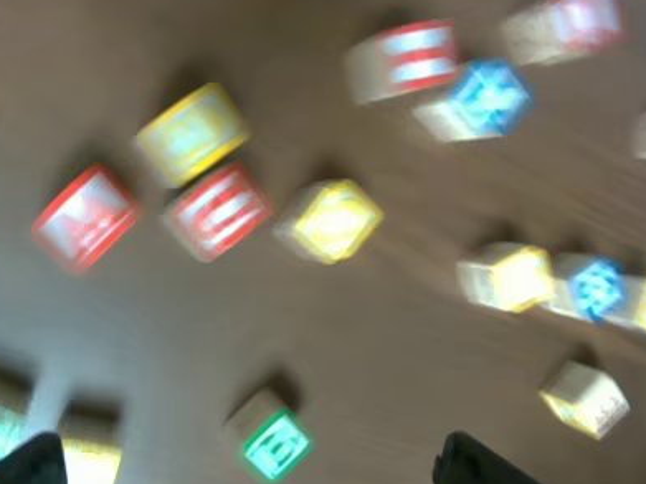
If something struck the wooden block at column 582, row 395 on its right as seen in the photo, would the wooden block at column 582, row 395 move toward the middle or the edge of the frame?
the middle
During a right-to-left gripper sweep in the camera's view, is the blue cube at column 491, row 99 reached after or before the gripper's present spot?
before
Which has less clearance from the photo's top edge, the wooden block at column 582, row 395 or the blue cube at column 491, row 99?
the blue cube
